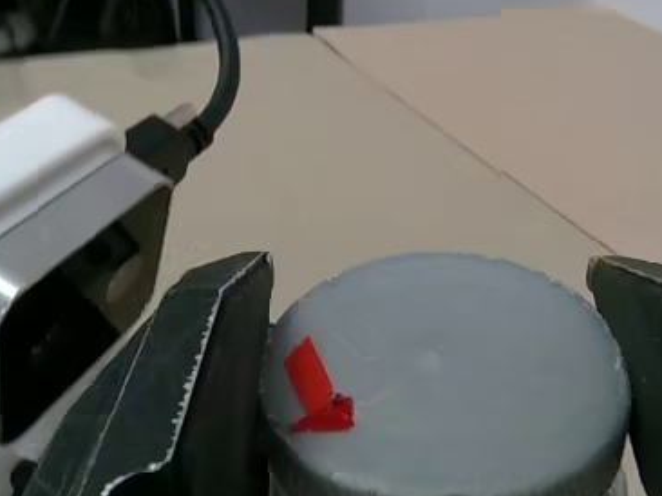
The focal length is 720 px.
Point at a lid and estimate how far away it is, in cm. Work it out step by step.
Location: (438, 391)
Edges: (263, 404), (628, 404)
Apparent size = 628 - 263 = 365 px
Real size ≈ 4.1 cm
Depth = focal length * real size / apparent size = 720 * 4.1 / 365 = 8.1 cm
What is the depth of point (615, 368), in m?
0.083
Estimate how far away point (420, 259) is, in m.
0.099
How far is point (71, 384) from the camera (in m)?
0.135
